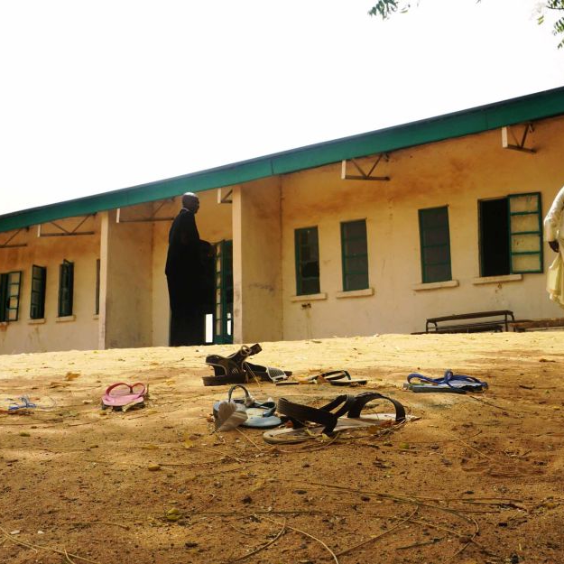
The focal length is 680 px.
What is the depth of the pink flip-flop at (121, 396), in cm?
414.8
